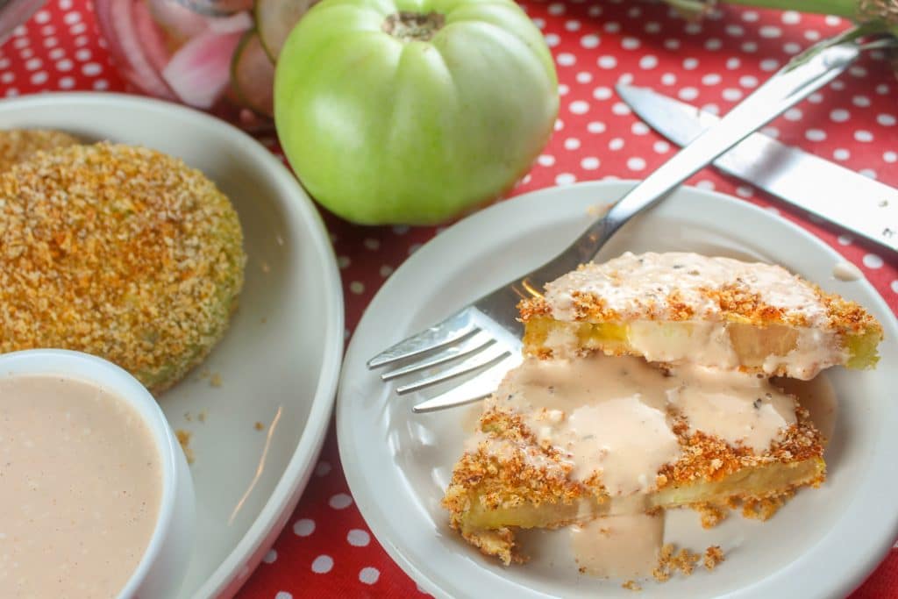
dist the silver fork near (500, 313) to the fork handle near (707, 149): 3 in
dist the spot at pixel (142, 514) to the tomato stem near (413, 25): 6 in
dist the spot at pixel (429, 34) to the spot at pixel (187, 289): 4 in
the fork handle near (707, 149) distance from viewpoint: 14 in
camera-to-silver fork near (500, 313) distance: 13 in
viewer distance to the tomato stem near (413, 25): 14 in
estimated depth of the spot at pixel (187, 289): 14 in
